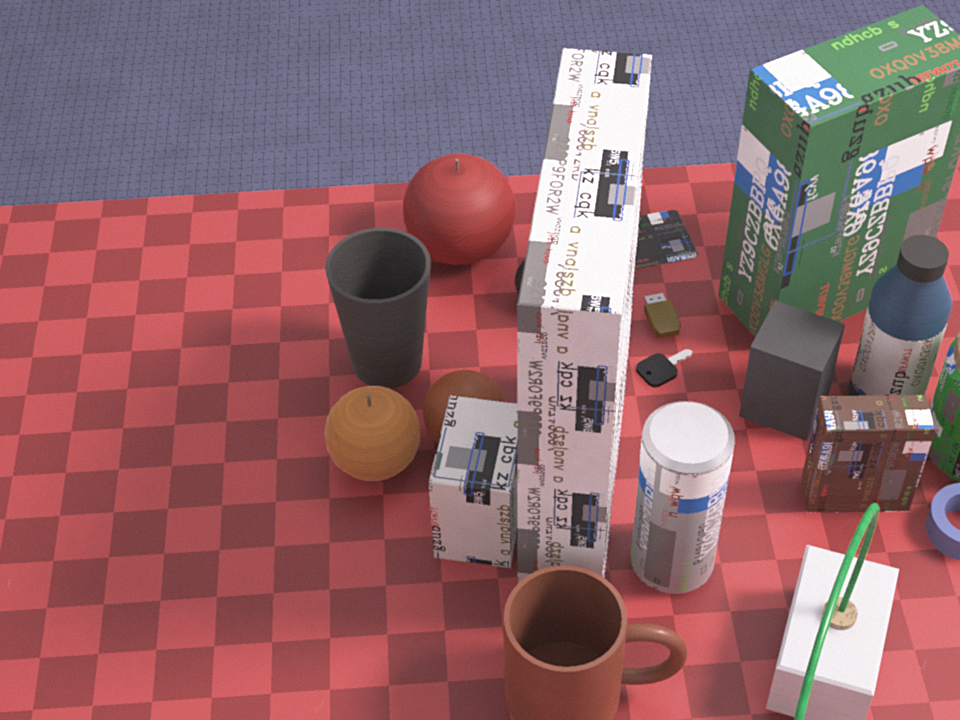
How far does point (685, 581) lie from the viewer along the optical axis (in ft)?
3.154

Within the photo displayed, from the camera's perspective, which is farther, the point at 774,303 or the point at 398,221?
the point at 398,221

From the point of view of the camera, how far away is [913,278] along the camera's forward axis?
0.975m

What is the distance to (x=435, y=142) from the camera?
2465mm

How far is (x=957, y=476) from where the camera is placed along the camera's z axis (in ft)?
3.344

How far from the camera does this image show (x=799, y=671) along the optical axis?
88.1 cm

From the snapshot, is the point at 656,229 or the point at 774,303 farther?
the point at 656,229

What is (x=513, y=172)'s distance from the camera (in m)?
2.415

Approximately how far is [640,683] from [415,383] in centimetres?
28.9

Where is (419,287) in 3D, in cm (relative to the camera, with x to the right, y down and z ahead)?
(-4.0, -4.8, 102.0)

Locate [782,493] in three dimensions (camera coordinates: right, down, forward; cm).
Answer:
(20.1, 8.9, 102.6)

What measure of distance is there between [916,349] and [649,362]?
0.188 metres

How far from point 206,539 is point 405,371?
0.182 metres

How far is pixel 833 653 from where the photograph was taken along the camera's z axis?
88.8 cm

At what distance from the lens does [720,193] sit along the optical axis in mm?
1218

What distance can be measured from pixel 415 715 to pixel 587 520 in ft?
0.543
